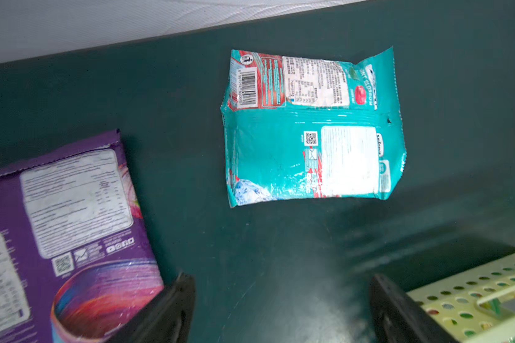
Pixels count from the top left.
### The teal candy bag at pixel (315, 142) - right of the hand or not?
Yes.

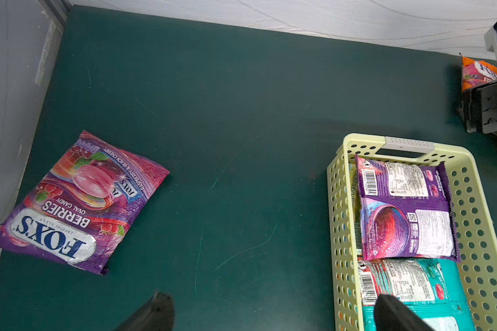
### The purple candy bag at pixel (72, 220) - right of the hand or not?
No.

